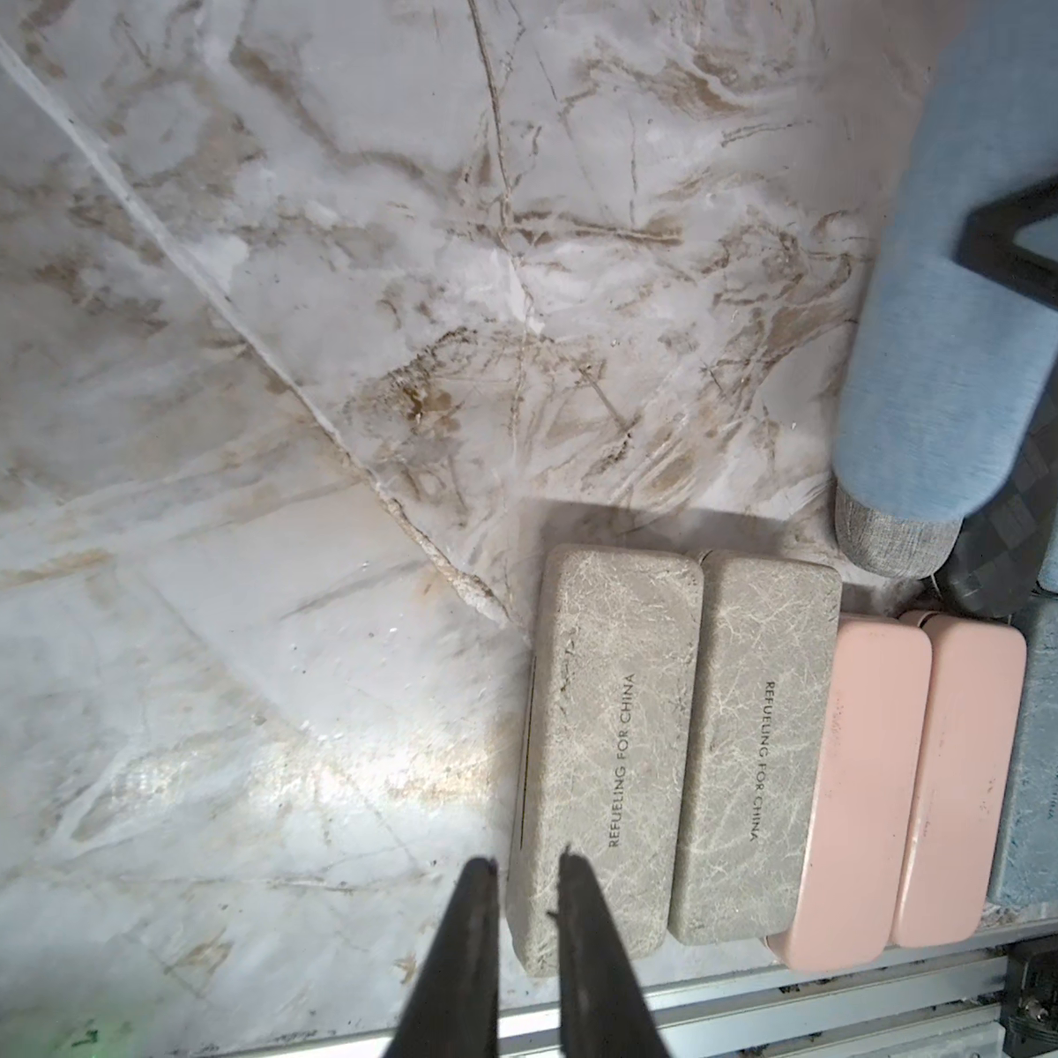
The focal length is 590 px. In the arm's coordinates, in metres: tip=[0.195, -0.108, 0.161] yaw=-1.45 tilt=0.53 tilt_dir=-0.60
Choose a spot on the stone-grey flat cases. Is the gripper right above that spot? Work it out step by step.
Stone-grey flat cases: at (613, 750)
Spot straight below the gripper: (394, 657)
Error right in the picture ≈ 0.079 m
Error up in the picture ≈ -0.034 m
Picture right, in the arm's axes = (cos(yaw), sin(yaw)) = (cos(-1.45), sin(-1.45)) = (0.121, -0.993)
Picture up, in the arm's axes = (-sin(yaw), cos(yaw)) = (0.993, 0.121)
Move = error right · picture right + error up · picture up = 0.079 · (0.121, -0.993) + (-0.034) · (0.993, 0.121) = (-0.024, -0.083) m
Goal = tip + move = (0.195, -0.108) + (-0.024, -0.083) = (0.171, -0.191) m
Distance to move = √((-0.024)² + (-0.083)²) = 0.086 m
Lined up (within 0.02 m)? 0.086 ≥ 0.02, so no
